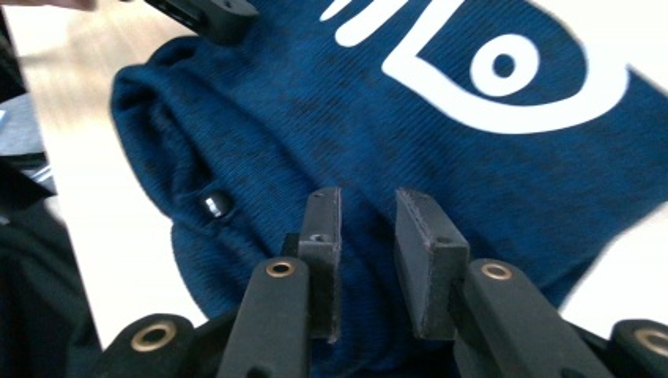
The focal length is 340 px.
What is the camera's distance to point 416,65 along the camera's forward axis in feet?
0.409

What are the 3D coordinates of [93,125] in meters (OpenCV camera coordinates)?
(-0.154, -0.041, 0.218)

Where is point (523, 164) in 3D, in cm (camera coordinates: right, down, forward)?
(6.3, -0.8, 11.3)

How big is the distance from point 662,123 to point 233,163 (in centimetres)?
14.3

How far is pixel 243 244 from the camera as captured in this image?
0.113m

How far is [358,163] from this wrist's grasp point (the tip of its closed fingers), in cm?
2.1

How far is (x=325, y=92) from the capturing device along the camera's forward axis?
0.444 ft

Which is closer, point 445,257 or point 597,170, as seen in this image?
point 445,257

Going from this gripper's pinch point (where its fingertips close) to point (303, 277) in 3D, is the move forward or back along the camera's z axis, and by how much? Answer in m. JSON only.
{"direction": "back", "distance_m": 0.047}

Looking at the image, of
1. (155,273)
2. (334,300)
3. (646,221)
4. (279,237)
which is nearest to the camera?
(334,300)

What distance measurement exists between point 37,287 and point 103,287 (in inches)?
5.74

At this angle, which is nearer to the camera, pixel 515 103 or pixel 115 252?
pixel 515 103

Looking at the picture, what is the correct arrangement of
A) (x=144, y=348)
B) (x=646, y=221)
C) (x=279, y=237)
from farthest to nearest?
(x=646, y=221)
(x=279, y=237)
(x=144, y=348)

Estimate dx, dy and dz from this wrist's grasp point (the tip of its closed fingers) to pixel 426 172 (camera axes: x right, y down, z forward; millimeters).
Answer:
(22, -12, 2)

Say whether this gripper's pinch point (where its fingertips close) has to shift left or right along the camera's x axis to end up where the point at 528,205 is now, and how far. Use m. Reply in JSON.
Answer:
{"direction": "right", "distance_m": 0.055}

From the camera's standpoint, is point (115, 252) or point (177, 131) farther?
point (115, 252)

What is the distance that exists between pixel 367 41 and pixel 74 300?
0.921 feet

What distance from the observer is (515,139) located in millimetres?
115

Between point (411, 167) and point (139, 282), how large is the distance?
5.62 inches

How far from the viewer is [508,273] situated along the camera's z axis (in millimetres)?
66

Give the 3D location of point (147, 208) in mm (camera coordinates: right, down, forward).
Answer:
(-100, 11, 182)

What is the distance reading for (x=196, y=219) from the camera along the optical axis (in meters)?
0.131

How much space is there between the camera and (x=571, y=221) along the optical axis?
0.107 metres

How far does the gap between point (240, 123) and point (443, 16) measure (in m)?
0.089

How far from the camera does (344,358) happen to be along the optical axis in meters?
0.091

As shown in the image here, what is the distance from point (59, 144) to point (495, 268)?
0.854 ft

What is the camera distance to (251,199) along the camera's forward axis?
0.129 meters
